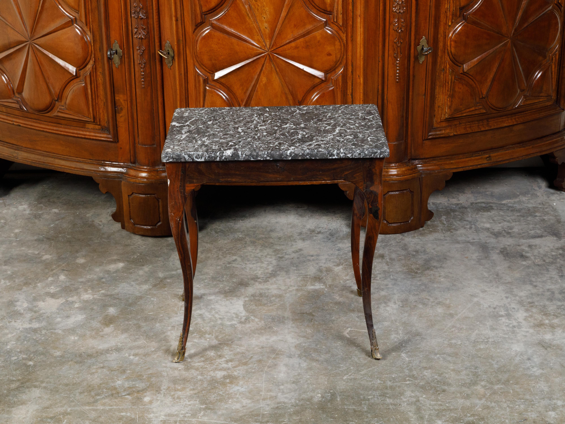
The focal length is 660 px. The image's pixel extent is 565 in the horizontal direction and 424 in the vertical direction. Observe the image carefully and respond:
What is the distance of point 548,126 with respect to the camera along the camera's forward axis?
3.25 metres

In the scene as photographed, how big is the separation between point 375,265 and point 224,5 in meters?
1.26

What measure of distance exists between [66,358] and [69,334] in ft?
0.51

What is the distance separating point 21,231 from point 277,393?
1.72 metres

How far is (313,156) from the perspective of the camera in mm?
1907

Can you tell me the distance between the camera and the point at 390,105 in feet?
9.45

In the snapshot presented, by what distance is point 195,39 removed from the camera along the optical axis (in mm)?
2807

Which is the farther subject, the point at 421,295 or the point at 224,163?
the point at 421,295

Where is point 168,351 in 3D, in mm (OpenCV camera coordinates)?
(-382, 466, 2207)

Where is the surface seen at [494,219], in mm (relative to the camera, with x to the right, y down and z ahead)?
(1012, 37, 3158)

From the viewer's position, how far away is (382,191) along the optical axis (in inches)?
97.0

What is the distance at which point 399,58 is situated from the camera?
2.81 meters

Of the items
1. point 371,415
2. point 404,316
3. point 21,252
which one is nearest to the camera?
point 371,415

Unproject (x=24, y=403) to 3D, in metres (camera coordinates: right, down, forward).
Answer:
(-0.76, 0.56, 1.94)

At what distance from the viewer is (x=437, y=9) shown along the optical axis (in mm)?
2795

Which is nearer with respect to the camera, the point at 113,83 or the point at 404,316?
the point at 404,316

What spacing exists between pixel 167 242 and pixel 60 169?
0.63 m

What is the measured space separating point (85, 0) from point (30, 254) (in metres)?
1.11

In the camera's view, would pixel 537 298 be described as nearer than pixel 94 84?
Yes

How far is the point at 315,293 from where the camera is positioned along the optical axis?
2557 mm

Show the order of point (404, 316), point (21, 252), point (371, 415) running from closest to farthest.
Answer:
point (371, 415), point (404, 316), point (21, 252)

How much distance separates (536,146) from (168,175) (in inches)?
79.1

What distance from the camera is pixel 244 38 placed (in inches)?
110
